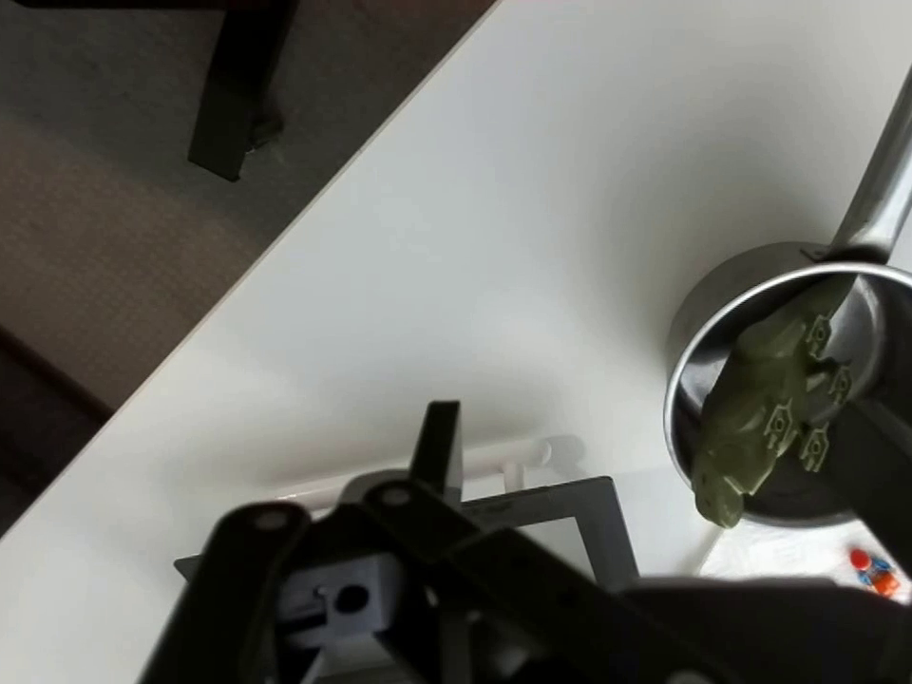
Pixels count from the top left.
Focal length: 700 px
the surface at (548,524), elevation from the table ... 5.6 centimetres
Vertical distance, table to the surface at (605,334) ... 0.0 centimetres
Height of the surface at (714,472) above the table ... 9.6 centimetres
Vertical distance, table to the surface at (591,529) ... 5.6 centimetres
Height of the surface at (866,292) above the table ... 1.6 centimetres
